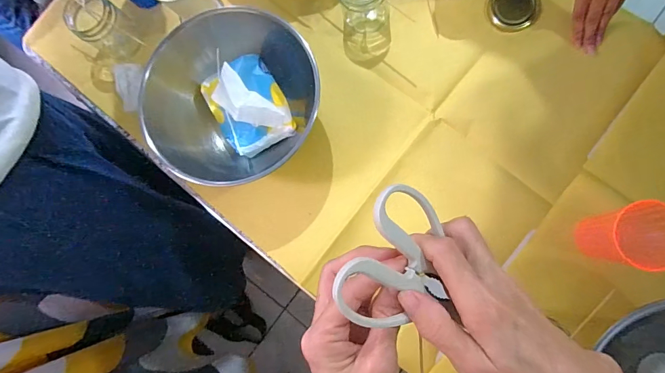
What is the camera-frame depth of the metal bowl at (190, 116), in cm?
54.0
